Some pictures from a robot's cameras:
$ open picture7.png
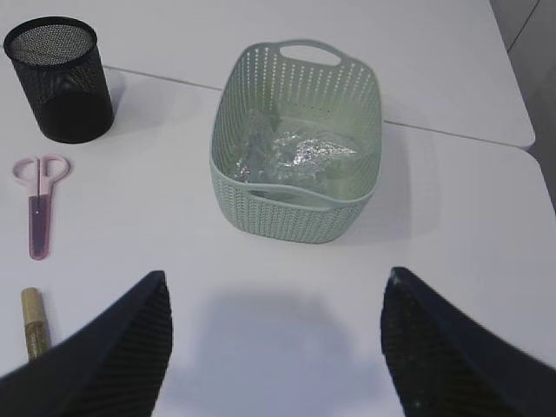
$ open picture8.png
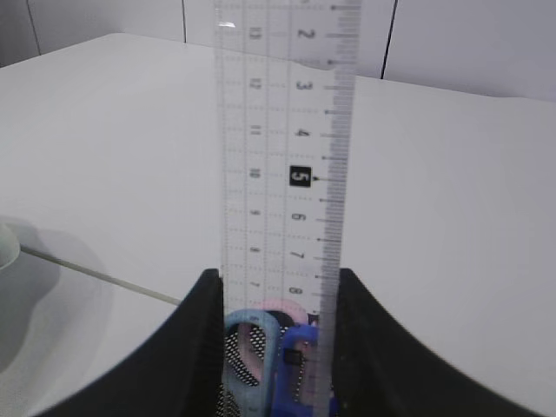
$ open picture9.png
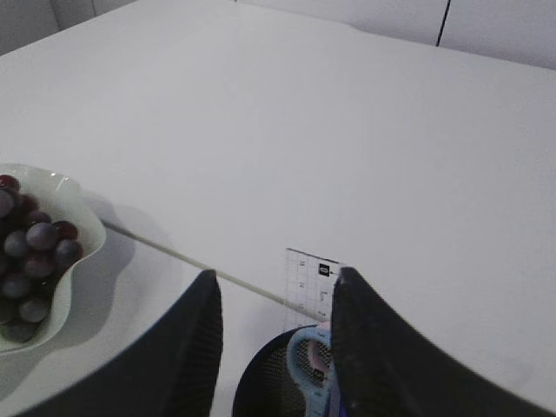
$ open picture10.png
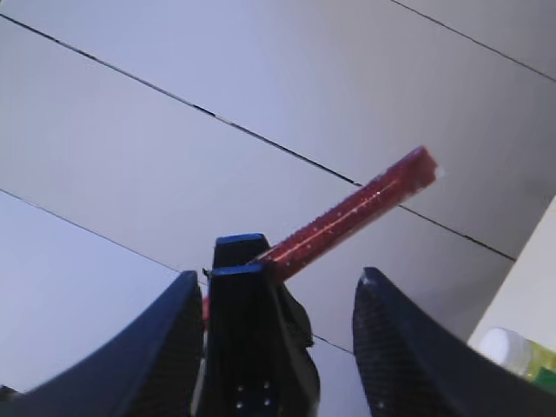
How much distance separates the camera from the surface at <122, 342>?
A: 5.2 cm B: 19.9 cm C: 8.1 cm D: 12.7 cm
C: 8.1 cm
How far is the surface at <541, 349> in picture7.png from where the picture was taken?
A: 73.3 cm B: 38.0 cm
B: 38.0 cm
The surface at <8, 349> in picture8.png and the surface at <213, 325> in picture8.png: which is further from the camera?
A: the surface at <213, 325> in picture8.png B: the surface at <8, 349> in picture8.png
B: the surface at <8, 349> in picture8.png
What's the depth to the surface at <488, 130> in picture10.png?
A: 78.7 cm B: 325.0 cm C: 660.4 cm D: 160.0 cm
A: 78.7 cm
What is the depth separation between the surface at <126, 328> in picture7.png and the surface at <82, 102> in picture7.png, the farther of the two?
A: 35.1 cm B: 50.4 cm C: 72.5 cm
A: 35.1 cm
